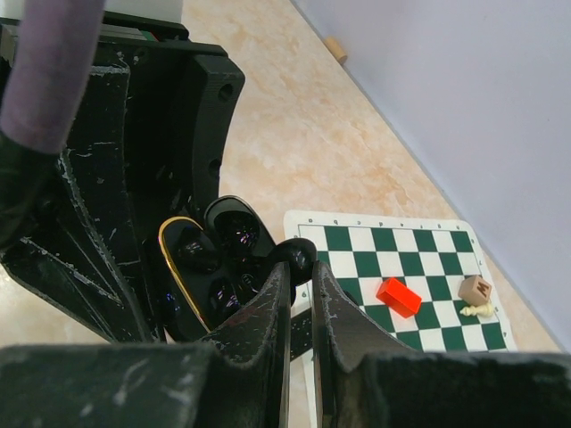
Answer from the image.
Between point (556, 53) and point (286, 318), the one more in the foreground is point (286, 318).
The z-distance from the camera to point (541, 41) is 18.5 inches.
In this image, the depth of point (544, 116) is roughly 19.6 inches.
